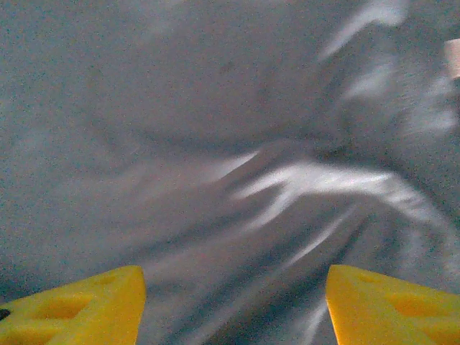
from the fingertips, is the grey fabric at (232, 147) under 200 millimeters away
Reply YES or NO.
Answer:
YES
